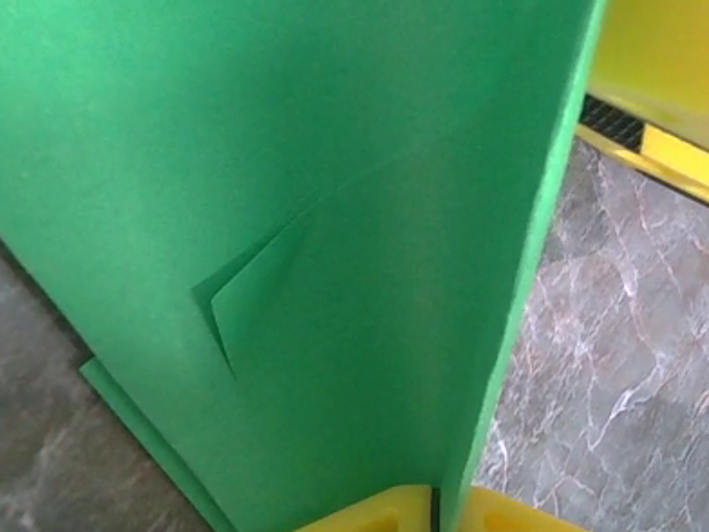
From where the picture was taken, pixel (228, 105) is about 7.6 cm away.
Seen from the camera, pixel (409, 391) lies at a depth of 8.9 cm.
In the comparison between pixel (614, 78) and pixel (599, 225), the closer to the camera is pixel (614, 78).
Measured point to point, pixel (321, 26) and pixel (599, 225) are 6.3 cm apart.
